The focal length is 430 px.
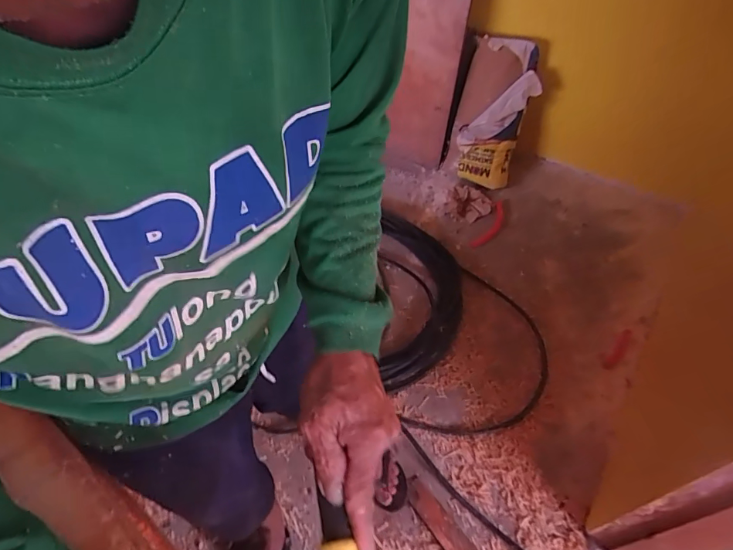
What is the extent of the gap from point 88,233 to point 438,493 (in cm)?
106.5

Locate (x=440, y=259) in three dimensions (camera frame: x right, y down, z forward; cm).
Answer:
(25.9, -5.6, 153.0)

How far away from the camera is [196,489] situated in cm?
53.9

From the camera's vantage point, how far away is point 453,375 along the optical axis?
1257 mm

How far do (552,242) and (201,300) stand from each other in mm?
1416

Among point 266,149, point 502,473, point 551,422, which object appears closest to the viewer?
point 266,149

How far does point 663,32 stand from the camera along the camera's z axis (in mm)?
1126

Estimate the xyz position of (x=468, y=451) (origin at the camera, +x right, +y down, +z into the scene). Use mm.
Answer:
(262, 455, 1127)

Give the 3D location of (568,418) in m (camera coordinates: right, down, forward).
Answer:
(0.555, 0.393, 1.207)

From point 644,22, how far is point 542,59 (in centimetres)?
32.4

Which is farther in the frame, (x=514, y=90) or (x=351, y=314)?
(x=514, y=90)

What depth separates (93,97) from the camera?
0.166 metres

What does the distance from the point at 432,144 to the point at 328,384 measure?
1.547 m

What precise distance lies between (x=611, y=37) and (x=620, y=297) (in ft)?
2.556

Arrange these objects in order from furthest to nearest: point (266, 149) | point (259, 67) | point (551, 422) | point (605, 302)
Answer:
point (605, 302), point (551, 422), point (266, 149), point (259, 67)

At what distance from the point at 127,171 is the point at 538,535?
1.137 m

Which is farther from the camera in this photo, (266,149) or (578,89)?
(578,89)

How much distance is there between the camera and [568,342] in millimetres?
1357

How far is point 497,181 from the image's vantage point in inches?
65.62

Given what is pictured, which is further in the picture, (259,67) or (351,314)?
(351,314)

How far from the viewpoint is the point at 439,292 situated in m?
1.434

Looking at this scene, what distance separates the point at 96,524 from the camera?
0.313 m

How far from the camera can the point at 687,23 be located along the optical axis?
106.4cm
